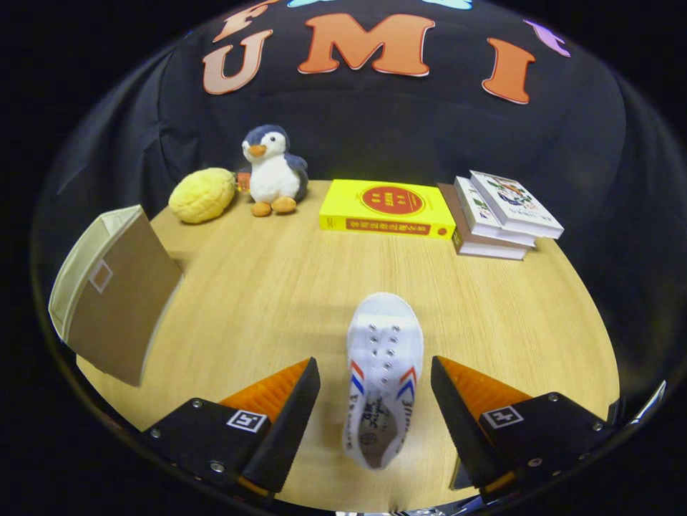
[INFO] viewer distance to the wooden table at pixel (265, 287): 0.340m
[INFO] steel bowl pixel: no steel bowl in this image
[INFO] yellow book pixel: (388, 208)
[INFO] lens-to-penguin toy distance: 0.446m
[INFO] white canvas shoe in frame: Y
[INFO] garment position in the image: no garment visible
